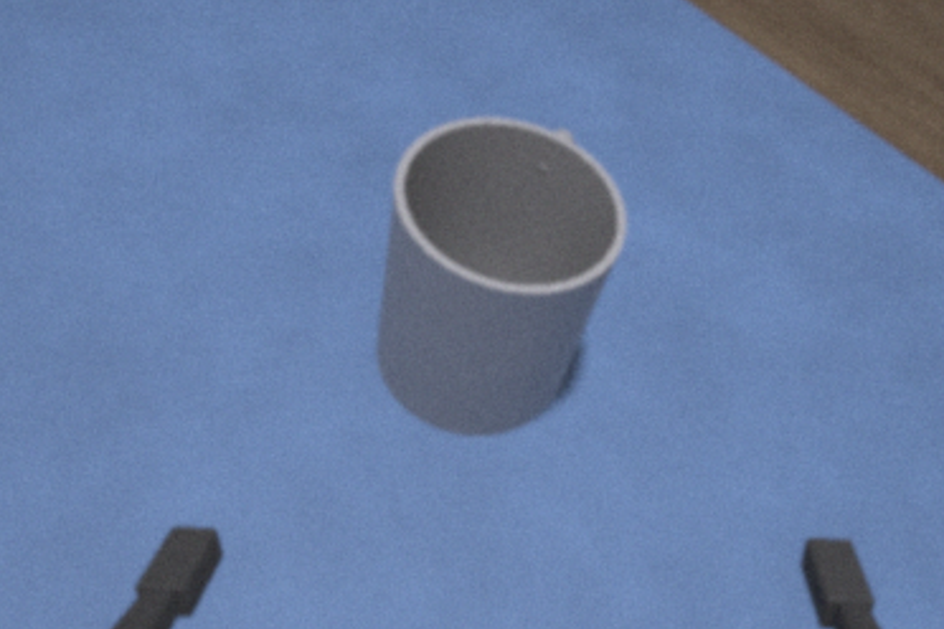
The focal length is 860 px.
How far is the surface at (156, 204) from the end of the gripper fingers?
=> 31.7 centimeters.
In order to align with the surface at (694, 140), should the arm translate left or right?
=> Right.
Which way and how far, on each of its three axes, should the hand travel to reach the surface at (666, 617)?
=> Right by 4.5 centimeters; down by 15.7 centimeters; forward by 13.5 centimeters.
